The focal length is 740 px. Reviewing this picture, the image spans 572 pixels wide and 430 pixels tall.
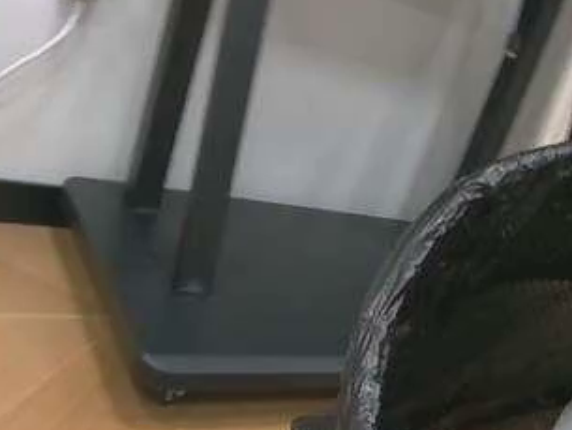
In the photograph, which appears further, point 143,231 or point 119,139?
point 119,139

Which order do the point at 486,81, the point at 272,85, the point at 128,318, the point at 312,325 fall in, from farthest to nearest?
1. the point at 486,81
2. the point at 272,85
3. the point at 312,325
4. the point at 128,318

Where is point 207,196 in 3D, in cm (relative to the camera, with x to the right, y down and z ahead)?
(-8.1, -1.9, 76.8)

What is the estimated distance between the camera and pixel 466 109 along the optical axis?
128.7 centimetres

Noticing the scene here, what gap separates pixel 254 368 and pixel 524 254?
1.581 feet

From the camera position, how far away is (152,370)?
2.148 ft

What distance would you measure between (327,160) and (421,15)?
26.7 centimetres

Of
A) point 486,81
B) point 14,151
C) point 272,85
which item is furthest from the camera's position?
point 486,81

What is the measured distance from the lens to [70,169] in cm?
101.9

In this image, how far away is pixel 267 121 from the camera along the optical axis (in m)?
1.125

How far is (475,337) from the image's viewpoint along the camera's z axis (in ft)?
0.847

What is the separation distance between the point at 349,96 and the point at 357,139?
7.7 cm

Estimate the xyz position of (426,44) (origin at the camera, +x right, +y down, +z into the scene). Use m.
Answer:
(0.225, -0.271, 1.192)

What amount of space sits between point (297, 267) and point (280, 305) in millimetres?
118

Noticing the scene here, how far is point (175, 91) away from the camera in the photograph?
0.901 m

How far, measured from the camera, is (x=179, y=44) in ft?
2.879

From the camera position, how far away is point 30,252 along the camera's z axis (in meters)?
0.954

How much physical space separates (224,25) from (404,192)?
2.130ft

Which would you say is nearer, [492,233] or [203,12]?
[492,233]

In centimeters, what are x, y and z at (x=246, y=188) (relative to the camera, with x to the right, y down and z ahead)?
(-6.1, -4.0, 115.7)

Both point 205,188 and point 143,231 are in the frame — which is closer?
point 205,188

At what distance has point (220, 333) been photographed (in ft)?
2.406

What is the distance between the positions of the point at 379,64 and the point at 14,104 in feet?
1.788
